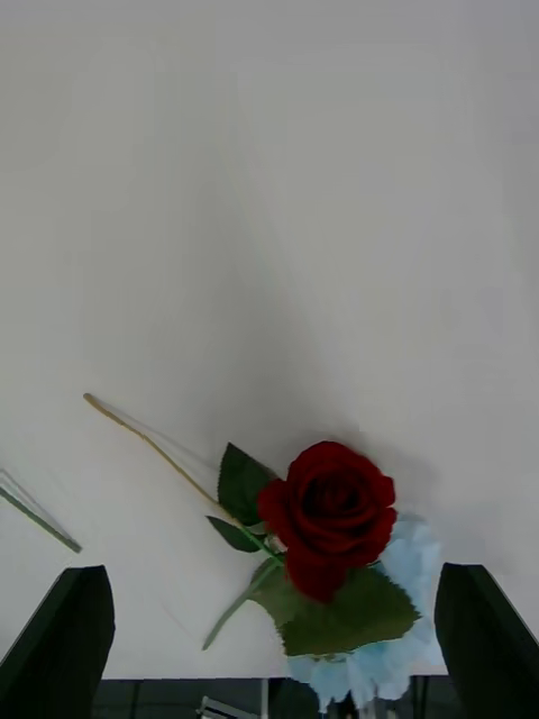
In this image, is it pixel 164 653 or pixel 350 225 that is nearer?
pixel 350 225

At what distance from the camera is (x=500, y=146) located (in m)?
0.21

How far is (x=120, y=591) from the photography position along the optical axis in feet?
1.56

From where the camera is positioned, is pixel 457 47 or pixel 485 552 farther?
pixel 485 552

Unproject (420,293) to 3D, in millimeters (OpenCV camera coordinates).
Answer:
(88, -38, 248)

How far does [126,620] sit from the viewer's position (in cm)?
50.3

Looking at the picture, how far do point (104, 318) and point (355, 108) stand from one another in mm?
202

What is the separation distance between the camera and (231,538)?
36.1cm

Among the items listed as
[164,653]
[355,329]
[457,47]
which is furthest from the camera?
[164,653]

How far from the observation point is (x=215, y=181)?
243 millimetres

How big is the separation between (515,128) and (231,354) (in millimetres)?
196

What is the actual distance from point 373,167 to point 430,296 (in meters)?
0.08

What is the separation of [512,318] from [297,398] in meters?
0.14

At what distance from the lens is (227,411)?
32.0cm

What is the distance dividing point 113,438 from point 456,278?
0.28 meters

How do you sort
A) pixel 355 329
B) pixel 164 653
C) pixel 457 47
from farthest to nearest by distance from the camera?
pixel 164 653
pixel 355 329
pixel 457 47

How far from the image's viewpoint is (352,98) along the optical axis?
210 millimetres

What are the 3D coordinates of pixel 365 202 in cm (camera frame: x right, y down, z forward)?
(5.3, -8.3, 23.1)

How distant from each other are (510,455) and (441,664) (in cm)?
25.9

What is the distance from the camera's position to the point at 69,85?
235 mm

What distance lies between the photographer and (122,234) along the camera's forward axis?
0.888 ft

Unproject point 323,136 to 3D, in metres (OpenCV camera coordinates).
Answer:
(0.030, -0.113, 0.220)
